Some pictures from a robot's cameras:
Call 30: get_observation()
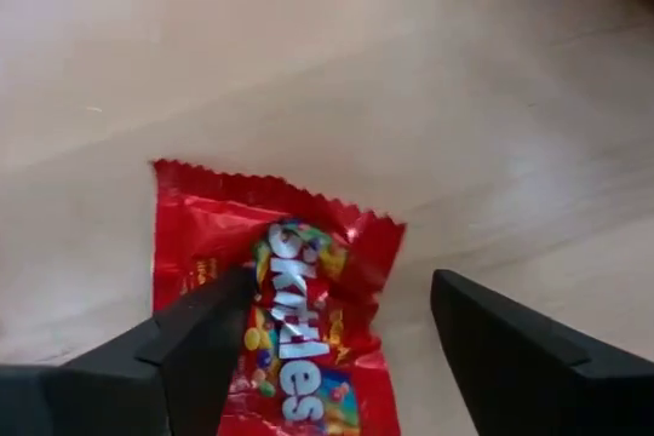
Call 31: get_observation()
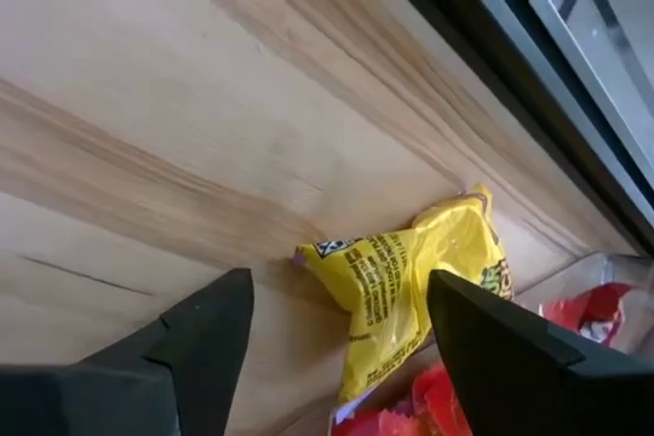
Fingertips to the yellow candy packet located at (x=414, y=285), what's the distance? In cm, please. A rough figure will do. 2 centimetres.
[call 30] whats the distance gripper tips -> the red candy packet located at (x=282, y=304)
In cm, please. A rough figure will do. 2 centimetres.
